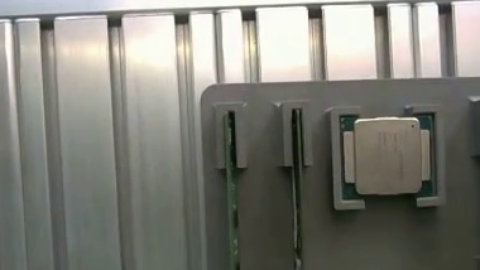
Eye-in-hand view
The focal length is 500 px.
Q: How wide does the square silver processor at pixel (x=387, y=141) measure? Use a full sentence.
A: The true width of the square silver processor at pixel (x=387, y=141) is 3.7 centimetres.
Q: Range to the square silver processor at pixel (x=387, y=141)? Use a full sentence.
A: The scene depth at the square silver processor at pixel (x=387, y=141) is 27.8 centimetres.
